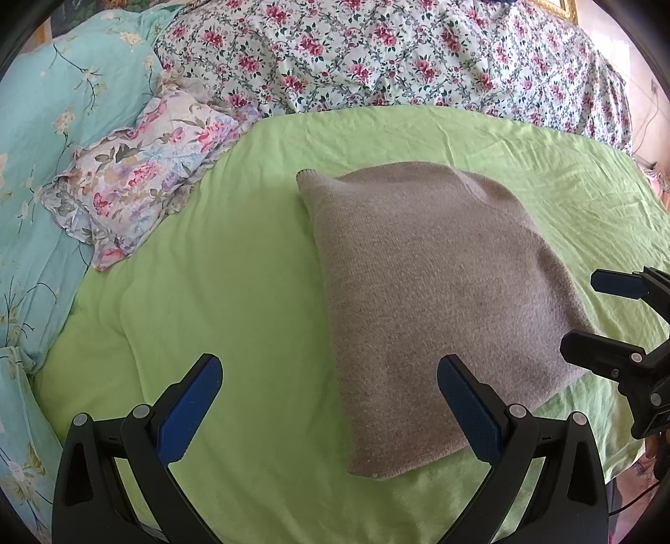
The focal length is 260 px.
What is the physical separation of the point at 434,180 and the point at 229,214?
0.924 ft

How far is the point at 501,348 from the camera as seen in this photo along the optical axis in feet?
0.500

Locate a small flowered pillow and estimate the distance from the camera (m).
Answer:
(138, 184), 0.333 m

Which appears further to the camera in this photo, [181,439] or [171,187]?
[171,187]

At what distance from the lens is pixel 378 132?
1.352 feet

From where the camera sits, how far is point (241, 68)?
400 millimetres

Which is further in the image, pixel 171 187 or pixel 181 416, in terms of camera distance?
pixel 171 187

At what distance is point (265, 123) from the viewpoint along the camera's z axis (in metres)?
0.471

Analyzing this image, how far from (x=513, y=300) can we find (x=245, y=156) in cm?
46.4

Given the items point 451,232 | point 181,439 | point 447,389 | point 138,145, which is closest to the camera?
point 181,439

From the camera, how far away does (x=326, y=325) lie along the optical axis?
0.236 metres

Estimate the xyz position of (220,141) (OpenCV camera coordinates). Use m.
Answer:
(-0.228, -0.292, 0.451)

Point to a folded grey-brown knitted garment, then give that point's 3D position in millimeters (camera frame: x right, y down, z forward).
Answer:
[427,301], at (68, 14, 168)

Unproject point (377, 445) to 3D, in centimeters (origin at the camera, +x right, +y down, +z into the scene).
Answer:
(3.0, 10.2, 13.5)

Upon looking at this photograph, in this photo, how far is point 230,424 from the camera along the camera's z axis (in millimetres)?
186

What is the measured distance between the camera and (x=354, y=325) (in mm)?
168

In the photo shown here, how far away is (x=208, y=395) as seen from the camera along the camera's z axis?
9.4 centimetres

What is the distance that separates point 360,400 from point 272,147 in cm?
43.7

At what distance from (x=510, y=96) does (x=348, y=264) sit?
638mm

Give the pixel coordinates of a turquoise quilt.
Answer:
[63,109]
